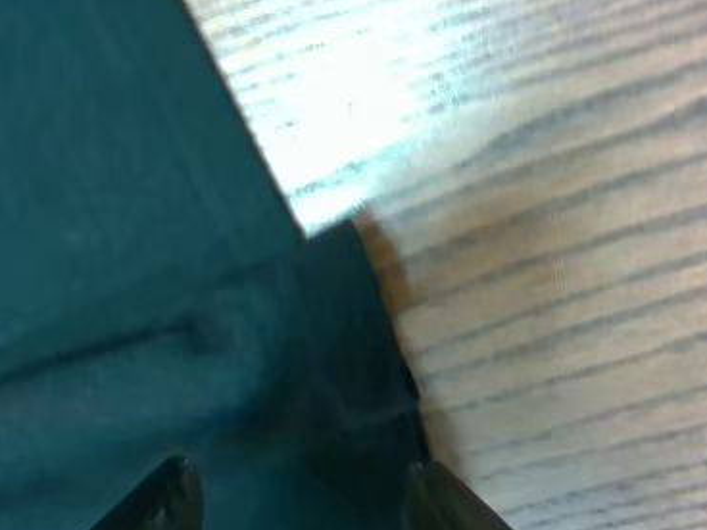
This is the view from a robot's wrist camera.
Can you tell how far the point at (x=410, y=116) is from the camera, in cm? Roughly 15.4 cm.
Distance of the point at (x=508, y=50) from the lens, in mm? Roughly 150 mm.
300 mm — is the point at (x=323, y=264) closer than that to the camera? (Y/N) Y.
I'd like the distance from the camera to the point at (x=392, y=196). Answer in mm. Roughly 157 mm.
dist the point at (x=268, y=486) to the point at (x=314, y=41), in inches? Roughly 4.8 in.
